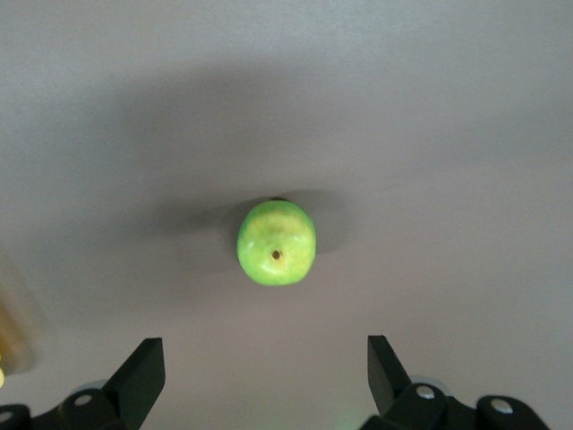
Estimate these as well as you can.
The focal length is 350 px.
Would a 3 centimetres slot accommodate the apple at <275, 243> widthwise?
nope

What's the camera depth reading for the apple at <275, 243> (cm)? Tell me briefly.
Maybe 30.9 centimetres.

